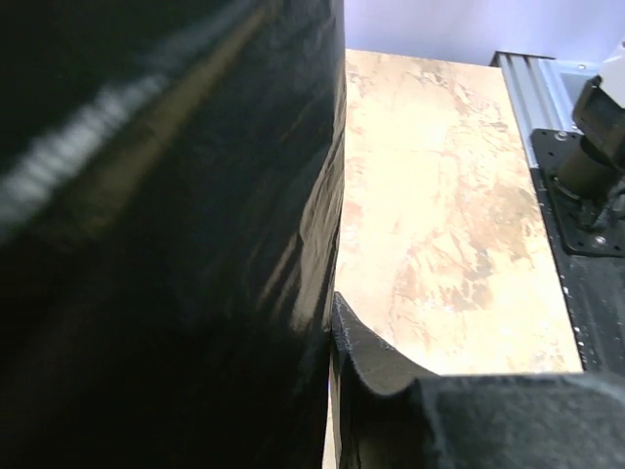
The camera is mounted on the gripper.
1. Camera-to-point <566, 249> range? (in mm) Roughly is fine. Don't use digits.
Four hundred nineteen millimetres
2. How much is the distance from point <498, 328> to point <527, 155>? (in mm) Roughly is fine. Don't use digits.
Two hundred sixty-five millimetres
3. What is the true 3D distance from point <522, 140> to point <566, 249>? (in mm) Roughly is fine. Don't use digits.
One hundred eighty-four millimetres
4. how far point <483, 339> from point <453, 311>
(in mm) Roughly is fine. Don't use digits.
Thirty-seven millimetres
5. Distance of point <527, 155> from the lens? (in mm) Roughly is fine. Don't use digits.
Five hundred eight millimetres
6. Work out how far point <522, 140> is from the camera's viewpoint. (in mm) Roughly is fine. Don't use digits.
Five hundred twenty-six millimetres
